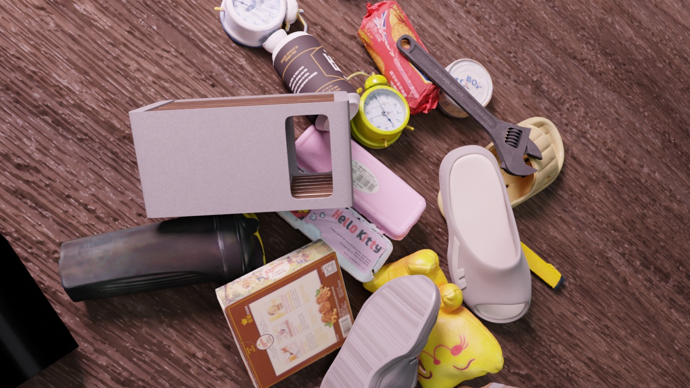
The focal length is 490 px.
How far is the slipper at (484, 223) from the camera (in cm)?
68.3
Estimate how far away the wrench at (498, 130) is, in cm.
69.7
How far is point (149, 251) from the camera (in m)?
0.540
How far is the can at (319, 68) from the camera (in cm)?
67.0
